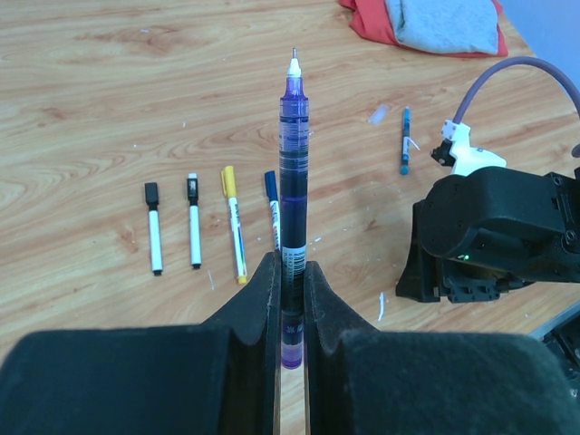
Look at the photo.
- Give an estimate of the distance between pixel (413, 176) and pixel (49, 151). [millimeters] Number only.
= 451
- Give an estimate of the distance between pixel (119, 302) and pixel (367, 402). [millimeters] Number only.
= 373
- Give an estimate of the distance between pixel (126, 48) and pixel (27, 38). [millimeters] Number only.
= 113
